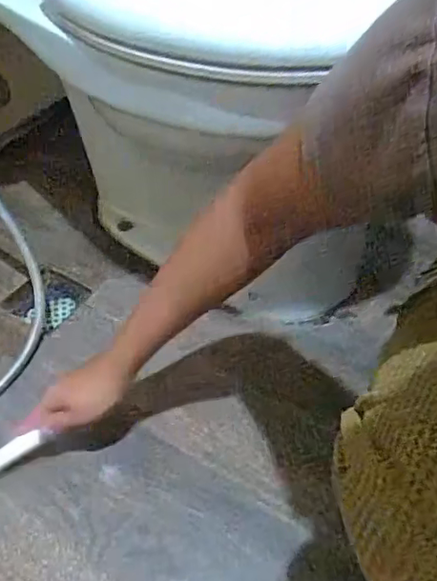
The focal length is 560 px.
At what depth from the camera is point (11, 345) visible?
2.351 ft

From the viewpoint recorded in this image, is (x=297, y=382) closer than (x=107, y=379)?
No

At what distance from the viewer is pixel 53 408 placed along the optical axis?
0.562 m

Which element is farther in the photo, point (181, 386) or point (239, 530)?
point (181, 386)

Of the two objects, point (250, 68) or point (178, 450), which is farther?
point (178, 450)

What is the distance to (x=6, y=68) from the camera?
0.797 m

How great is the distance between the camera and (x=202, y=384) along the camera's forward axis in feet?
2.238

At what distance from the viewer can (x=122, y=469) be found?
0.602 meters

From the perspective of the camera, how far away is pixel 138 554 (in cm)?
54.5

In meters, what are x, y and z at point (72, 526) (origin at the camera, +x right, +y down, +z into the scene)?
(-0.147, 0.235, 0.560)

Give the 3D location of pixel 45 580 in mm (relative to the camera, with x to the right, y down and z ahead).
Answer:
(-162, 271, 526)

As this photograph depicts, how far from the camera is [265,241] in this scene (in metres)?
0.441

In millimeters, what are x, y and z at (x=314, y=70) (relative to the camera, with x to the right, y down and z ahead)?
(74, -170, 425)

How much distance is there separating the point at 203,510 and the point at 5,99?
68.1cm

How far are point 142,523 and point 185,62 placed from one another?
438mm

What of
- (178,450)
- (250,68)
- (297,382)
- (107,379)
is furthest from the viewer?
(297,382)

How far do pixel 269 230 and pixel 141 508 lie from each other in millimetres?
326

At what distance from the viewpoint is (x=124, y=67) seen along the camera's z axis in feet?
1.546

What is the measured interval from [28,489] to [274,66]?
1.560 feet

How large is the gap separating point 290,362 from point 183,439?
0.174 meters

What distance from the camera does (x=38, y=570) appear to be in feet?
1.744

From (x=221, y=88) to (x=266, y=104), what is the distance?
1.55 inches

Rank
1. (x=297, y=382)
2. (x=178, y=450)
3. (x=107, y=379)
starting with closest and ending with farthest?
(x=107, y=379), (x=178, y=450), (x=297, y=382)
